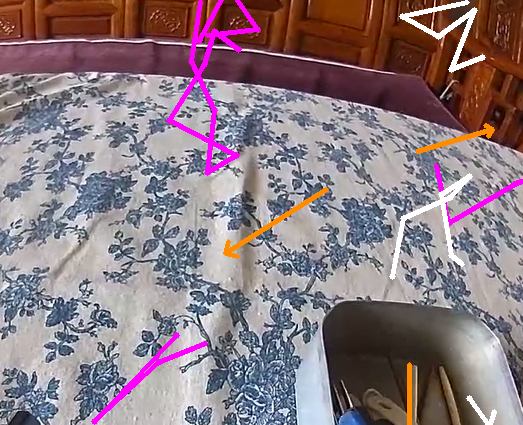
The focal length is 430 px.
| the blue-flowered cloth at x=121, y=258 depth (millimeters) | 289 |
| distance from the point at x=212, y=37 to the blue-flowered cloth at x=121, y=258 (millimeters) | 998 |
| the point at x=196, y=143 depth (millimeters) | 433 |
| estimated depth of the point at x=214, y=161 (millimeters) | 414 |
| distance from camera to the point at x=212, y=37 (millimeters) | 1137 |
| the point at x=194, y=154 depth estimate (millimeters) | 417 |
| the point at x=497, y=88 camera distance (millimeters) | 906 |
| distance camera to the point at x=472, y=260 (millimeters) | 378 |
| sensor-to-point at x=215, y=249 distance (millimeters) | 316 |
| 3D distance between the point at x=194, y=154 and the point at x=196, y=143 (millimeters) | 20 |
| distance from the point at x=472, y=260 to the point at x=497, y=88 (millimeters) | 736 |
